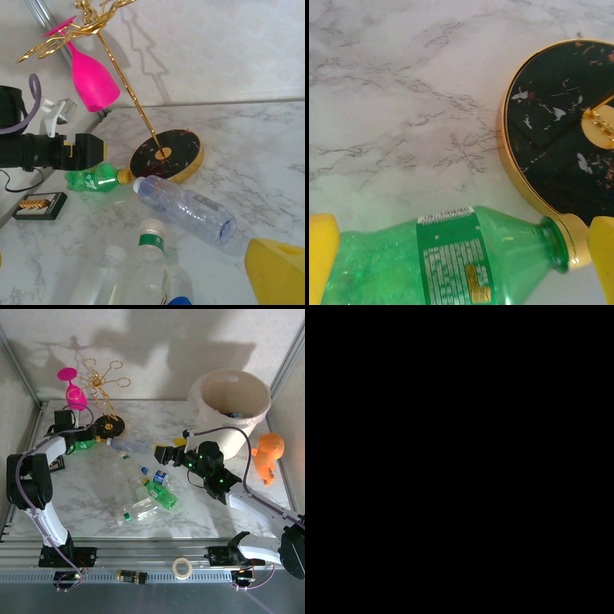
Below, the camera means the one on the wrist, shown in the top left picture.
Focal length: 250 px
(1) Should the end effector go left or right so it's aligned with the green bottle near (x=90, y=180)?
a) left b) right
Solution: a
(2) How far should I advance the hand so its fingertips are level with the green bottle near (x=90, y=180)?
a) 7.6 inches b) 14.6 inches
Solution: b
